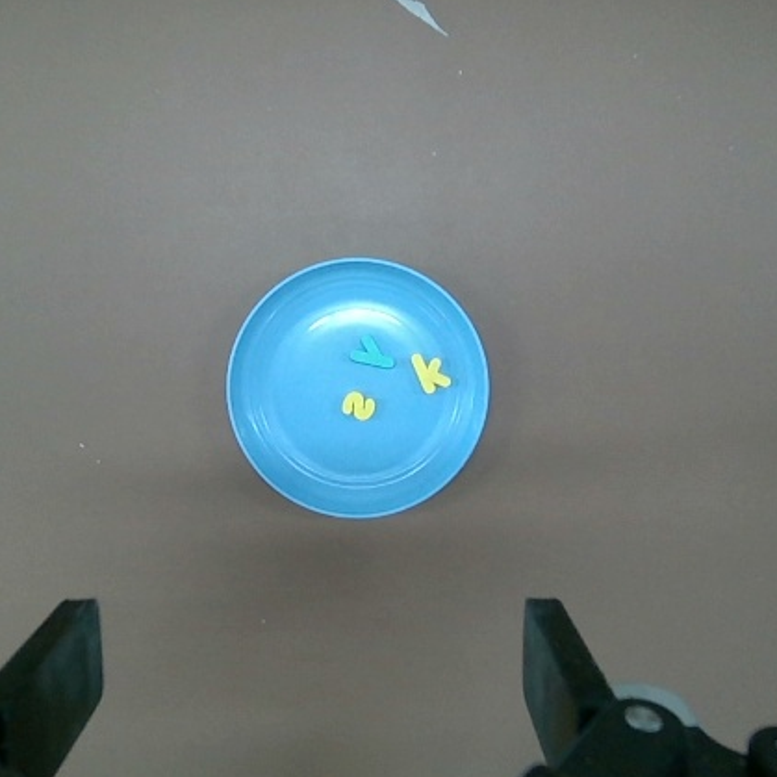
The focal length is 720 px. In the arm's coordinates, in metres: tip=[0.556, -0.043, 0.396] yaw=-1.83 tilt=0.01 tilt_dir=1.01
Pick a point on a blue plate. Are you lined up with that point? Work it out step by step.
Blue plate: pixel (356, 377)
Where the gripper would land: (354, 381)
Offset right in the image ~ 0.002 m
Offset up in the image ~ 0.003 m
Image right, in the arm's axes = (cos(yaw), sin(yaw)) = (cos(-1.83), sin(-1.83)) = (-0.256, -0.967)
Image up, in the arm's axes = (-sin(yaw), cos(yaw)) = (0.967, -0.256)
Move = offset right * image right + offset up * image up = 0.002 * (-0.256, -0.967) + 0.003 * (0.967, -0.256) = (0.002, -0.003) m
Target = tip + move = (0.556, -0.043) + (0.002, -0.003) = (0.558, -0.046) m
Distance to move = sqrt(0.002**2 + (-0.003)**2) = 0.004 m
Lined up (within 0.02 m)? 0.004 < 0.02, so yes
